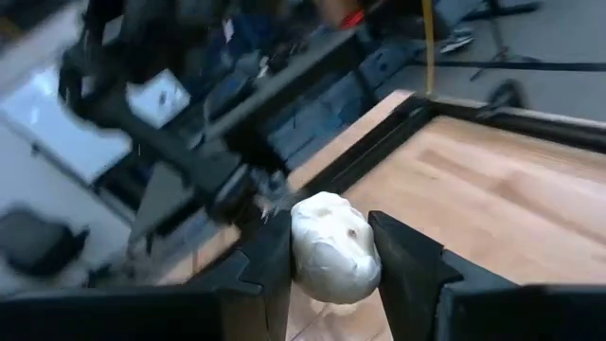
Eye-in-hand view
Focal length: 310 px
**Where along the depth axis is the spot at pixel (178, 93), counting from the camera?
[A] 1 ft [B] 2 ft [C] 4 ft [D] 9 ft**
D

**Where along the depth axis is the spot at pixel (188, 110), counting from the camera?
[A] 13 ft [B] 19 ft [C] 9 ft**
C

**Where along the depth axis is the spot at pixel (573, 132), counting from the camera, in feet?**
1 ft

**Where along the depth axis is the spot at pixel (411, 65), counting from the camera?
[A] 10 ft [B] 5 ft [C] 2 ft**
A

